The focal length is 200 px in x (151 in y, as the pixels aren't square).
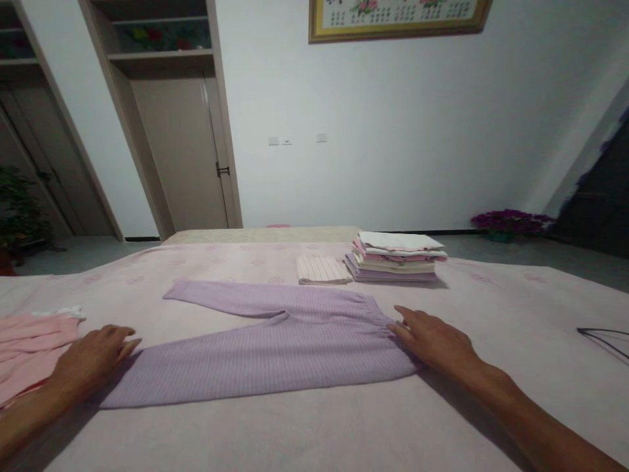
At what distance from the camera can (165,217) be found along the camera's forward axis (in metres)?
1.899

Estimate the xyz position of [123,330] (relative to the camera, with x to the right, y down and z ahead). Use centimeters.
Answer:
(-34.6, 23.0, 31.3)

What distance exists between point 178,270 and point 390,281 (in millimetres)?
672

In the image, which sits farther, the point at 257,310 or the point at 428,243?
the point at 428,243

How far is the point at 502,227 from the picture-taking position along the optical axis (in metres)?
2.376

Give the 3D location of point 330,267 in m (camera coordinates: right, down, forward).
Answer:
(0.046, 0.130, 0.675)

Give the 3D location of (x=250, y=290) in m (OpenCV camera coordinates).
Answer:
(-0.178, 0.200, 0.549)

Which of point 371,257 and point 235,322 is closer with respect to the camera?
point 235,322

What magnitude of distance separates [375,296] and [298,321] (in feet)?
0.734

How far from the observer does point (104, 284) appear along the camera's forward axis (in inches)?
20.15

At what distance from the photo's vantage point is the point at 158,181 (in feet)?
5.701

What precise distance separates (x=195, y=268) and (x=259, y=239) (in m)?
0.354

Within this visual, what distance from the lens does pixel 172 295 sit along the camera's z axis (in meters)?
0.498

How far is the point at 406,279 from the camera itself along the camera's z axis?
25.80 inches

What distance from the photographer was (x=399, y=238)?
647 mm

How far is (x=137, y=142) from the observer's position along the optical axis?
57.05 inches

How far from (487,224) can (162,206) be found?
10.619 ft

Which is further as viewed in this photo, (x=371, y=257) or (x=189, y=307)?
(x=371, y=257)

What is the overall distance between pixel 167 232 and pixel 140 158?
997mm

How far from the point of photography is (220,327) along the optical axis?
40.9 centimetres

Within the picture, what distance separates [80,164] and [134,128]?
75.9 centimetres
